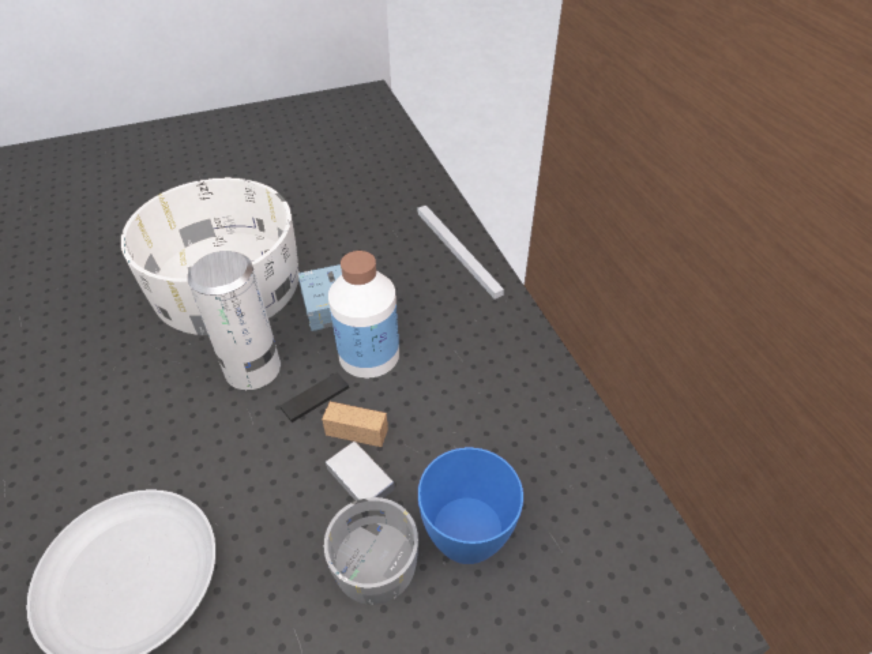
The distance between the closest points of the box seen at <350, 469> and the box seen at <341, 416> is 0.3 inches.
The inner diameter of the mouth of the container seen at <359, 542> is 2.5 inches.
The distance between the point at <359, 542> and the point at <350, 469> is 2.4 inches.
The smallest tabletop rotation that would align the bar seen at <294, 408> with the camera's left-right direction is 39°.
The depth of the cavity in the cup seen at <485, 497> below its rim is 2.3 inches.
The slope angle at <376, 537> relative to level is 0°.
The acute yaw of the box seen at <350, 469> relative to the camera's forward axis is 42°.
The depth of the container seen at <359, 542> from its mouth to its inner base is 1.3 inches.
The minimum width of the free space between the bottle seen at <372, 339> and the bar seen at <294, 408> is 0.4 inches.
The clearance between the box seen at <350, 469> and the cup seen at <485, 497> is 1.6 inches.
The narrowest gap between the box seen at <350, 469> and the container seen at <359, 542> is 0.4 inches.
